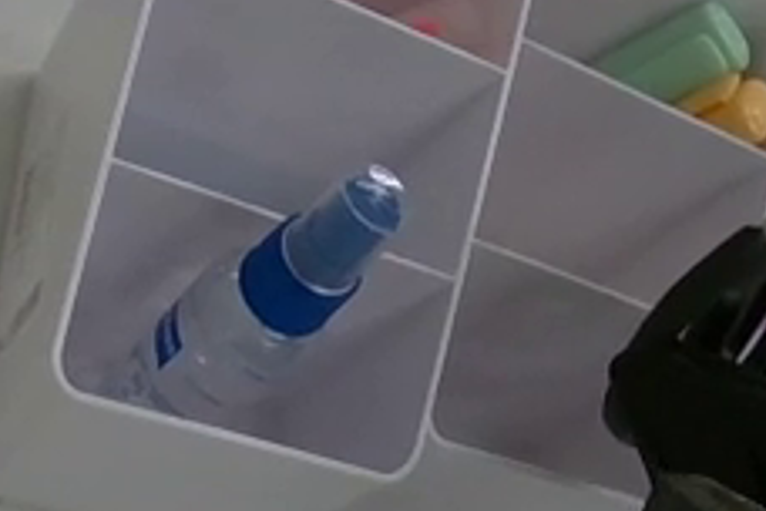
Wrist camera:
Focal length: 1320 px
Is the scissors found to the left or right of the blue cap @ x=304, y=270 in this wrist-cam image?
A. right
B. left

A.

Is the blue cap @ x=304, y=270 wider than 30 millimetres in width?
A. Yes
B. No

B.

